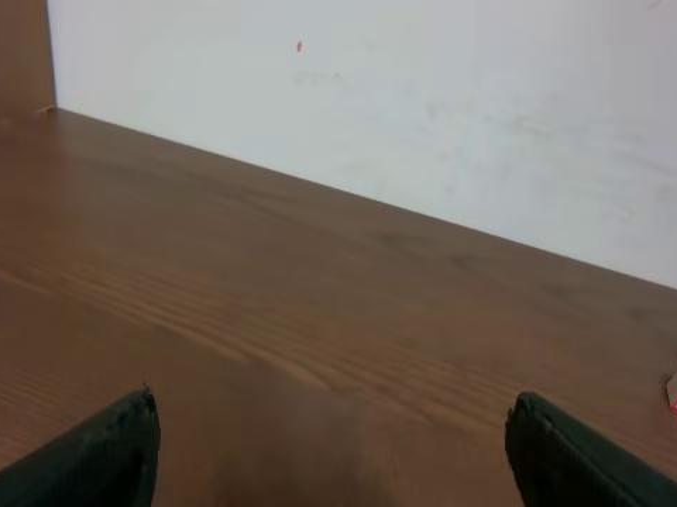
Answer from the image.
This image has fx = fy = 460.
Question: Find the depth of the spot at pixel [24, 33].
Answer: The spot at pixel [24, 33] sits about 58.8 centimetres away.

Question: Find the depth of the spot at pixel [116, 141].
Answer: The spot at pixel [116, 141] sits about 61.7 centimetres away.

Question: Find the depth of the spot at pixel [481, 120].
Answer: The spot at pixel [481, 120] sits about 55.1 centimetres away.

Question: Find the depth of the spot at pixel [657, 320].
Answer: The spot at pixel [657, 320] sits about 51.0 centimetres away.

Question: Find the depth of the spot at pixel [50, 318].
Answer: The spot at pixel [50, 318] sits about 32.6 centimetres away.

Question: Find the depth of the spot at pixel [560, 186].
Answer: The spot at pixel [560, 186] sits about 56.4 centimetres away.

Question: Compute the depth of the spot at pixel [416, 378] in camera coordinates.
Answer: 35.4 centimetres, roughly.

